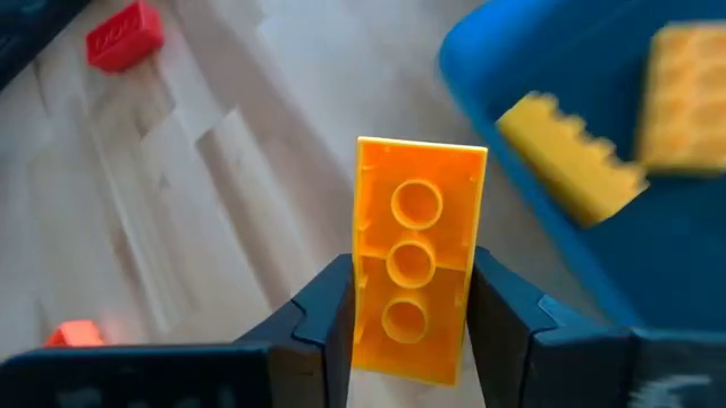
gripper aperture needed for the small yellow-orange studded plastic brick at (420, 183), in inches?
My estimate is 1.1 in.

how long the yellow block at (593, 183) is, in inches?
About 2.5 in.

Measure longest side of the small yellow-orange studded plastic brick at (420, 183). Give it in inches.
2.3 in.

